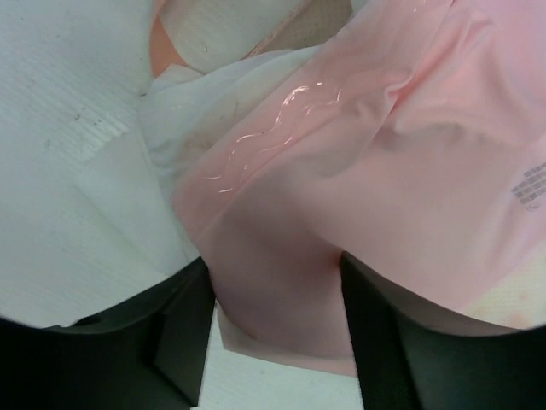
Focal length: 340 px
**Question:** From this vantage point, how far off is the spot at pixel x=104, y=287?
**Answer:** 0.197m

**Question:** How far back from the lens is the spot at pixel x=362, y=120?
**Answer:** 0.115m

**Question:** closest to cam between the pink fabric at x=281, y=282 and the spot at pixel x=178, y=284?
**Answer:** the spot at pixel x=178, y=284

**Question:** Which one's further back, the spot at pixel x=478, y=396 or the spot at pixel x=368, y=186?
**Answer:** the spot at pixel x=368, y=186

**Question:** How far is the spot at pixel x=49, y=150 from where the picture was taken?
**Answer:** 0.175m

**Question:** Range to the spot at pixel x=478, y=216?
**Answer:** 0.144m

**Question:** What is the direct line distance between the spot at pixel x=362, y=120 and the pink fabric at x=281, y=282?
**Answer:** 0.070m

